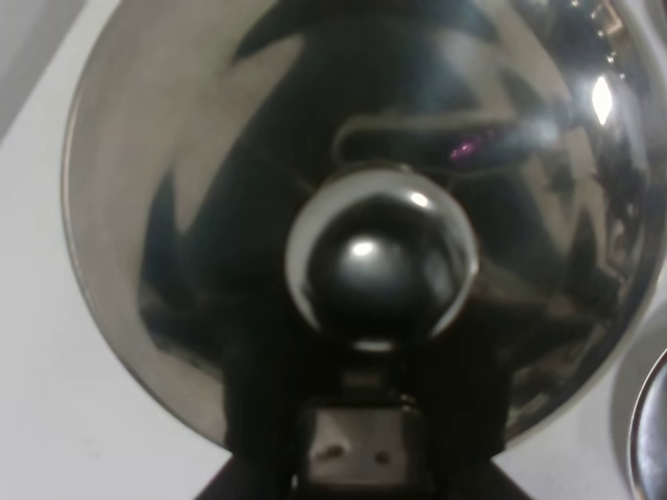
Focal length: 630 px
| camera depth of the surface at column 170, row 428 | 25 cm |
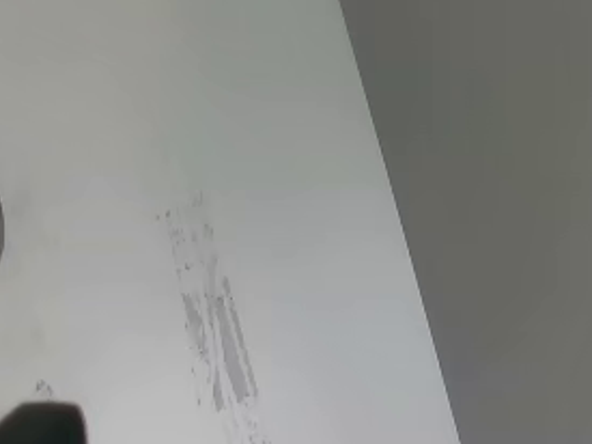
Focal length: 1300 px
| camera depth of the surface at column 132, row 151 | 65 cm |
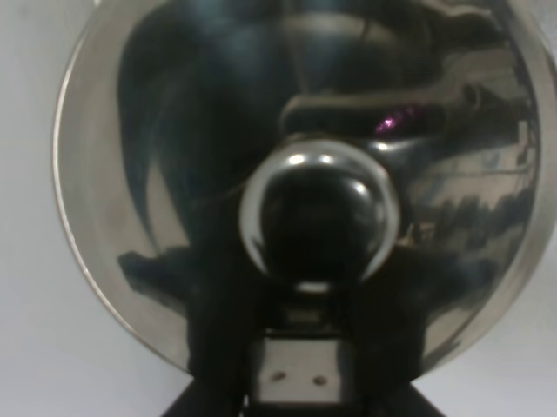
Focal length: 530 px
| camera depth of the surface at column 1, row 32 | 25 cm |
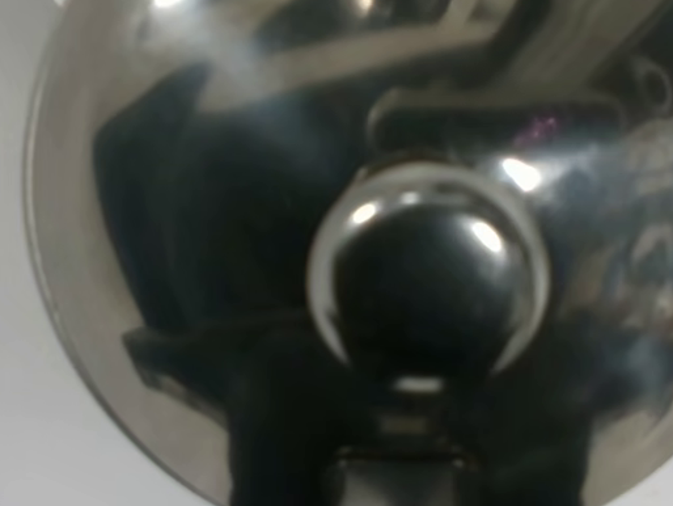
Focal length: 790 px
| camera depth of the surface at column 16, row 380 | 39 cm |
